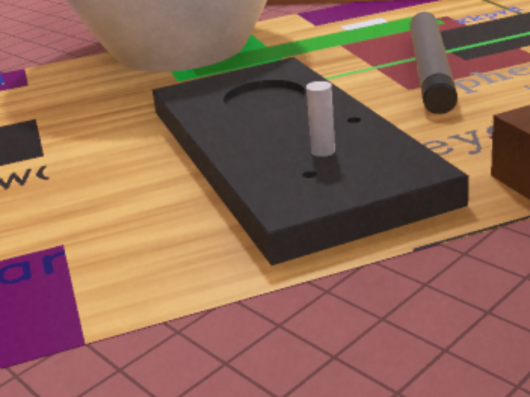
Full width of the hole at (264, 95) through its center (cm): 3
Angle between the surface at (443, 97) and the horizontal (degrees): 90
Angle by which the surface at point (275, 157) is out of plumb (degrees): 90
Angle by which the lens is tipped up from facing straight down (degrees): 60
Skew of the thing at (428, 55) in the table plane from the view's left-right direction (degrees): 84
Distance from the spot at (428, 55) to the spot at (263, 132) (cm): 9
